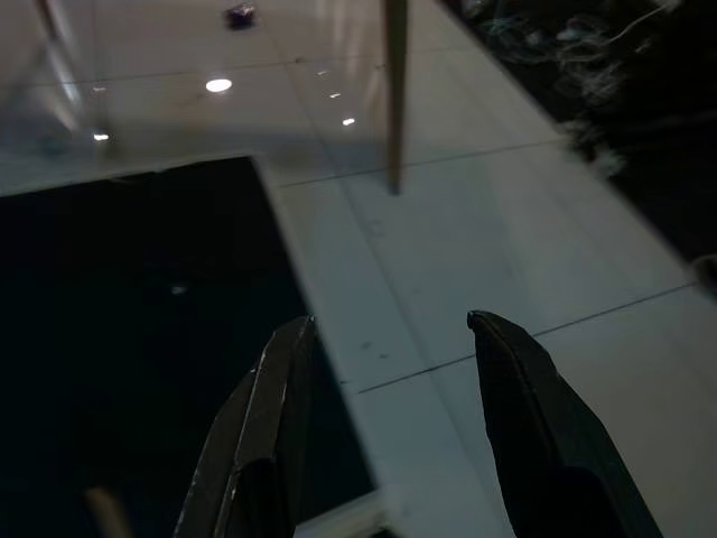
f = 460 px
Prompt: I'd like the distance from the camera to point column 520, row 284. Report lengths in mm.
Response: Somewhere near 1003mm.

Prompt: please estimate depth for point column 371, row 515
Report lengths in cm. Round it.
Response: Point column 371, row 515 sits about 73cm away.

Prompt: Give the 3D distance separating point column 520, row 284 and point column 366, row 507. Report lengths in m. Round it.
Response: It comes to 0.56m.

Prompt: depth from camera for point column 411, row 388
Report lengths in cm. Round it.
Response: Approximately 86cm.

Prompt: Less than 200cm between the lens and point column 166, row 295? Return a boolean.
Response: True

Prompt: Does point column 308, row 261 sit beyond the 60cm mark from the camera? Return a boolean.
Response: True

